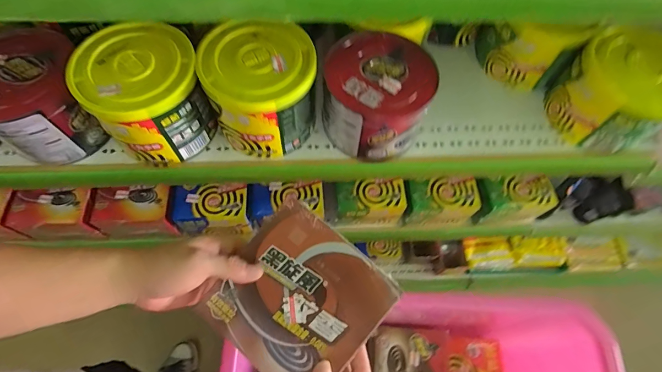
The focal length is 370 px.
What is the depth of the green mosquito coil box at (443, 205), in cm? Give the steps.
Edges: (410, 203), (481, 202)
True size ≈ 14.8 cm
Size in the image = √((481 - 410)² + (203 - 202)²) = 71 px
Distance from the camera = focal length · true size / size in the image = 370 · 14.8 / 71 = 77.1 cm
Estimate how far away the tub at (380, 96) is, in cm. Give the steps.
Edges: (380, 31), (380, 161)
True size ≈ 16.8 cm
Size in the image = 161 - 31 = 130 px
Distance from the camera = focal length · true size / size in the image = 370 · 16.8 / 130 = 47.8 cm
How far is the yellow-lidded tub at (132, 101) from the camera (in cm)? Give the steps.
Edges: (70, 92), (203, 92)
True size ≈ 16.5 cm
Size in the image = 203 - 70 = 133 px
Distance from the camera = focal length · true size / size in the image = 370 · 16.5 / 133 = 45.9 cm
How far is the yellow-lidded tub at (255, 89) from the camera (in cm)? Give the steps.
Edges: (257, 21), (258, 157)
True size ≈ 17.2 cm
Size in the image = √((258 - 257)² + (157 - 21)²) = 136 px
Distance from the camera = focal length · true size / size in the image = 370 · 17.2 / 136 = 46.8 cm
